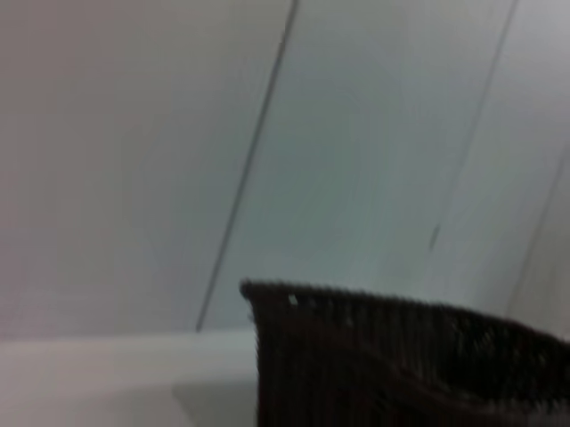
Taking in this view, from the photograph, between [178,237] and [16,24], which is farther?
[178,237]

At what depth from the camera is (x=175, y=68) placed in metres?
0.45

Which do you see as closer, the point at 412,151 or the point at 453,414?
the point at 453,414

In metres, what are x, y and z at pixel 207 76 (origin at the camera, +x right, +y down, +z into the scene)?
(-0.062, -0.122, 0.475)

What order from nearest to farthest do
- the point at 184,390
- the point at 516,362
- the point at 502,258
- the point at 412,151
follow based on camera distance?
1. the point at 184,390
2. the point at 516,362
3. the point at 412,151
4. the point at 502,258

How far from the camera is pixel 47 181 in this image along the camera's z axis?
417mm

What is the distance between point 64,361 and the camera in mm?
433

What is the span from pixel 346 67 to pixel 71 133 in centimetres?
29.7

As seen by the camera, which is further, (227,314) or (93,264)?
(227,314)

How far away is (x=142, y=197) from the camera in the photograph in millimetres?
472

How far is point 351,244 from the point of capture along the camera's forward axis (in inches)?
26.84

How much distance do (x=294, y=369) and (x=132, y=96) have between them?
0.822 feet

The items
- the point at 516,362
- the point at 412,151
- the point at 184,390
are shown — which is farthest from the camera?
the point at 412,151

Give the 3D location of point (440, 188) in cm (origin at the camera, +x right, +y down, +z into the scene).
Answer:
(23.0, -4.0, 77.8)

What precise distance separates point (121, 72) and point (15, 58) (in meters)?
0.08

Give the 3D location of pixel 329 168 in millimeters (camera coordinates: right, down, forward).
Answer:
(57, -53, 611)

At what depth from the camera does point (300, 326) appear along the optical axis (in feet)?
1.06

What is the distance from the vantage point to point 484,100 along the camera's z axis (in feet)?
2.57

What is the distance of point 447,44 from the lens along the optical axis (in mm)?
683

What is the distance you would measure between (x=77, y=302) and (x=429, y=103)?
482 millimetres

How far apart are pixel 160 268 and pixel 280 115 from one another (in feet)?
0.62

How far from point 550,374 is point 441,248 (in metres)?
0.34

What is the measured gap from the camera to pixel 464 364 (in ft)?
1.79
